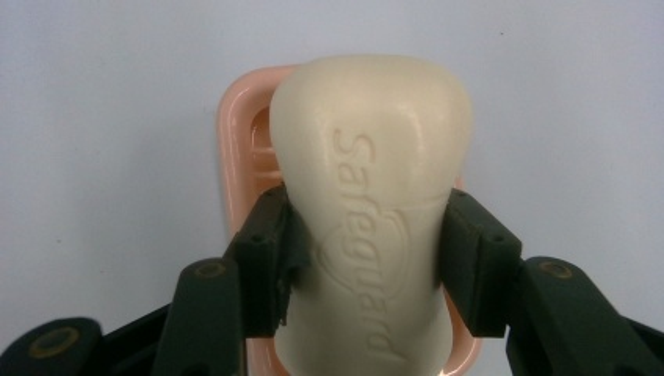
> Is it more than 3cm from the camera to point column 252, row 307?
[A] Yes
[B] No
[A] Yes
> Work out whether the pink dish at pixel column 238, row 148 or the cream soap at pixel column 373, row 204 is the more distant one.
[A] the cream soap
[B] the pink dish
[B] the pink dish
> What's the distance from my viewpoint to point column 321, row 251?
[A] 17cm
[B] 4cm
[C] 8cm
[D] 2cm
[C] 8cm
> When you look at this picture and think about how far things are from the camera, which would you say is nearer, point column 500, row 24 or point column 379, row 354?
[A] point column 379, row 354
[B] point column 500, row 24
[A] point column 379, row 354
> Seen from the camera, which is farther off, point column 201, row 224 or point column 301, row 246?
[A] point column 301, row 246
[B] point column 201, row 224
[B] point column 201, row 224
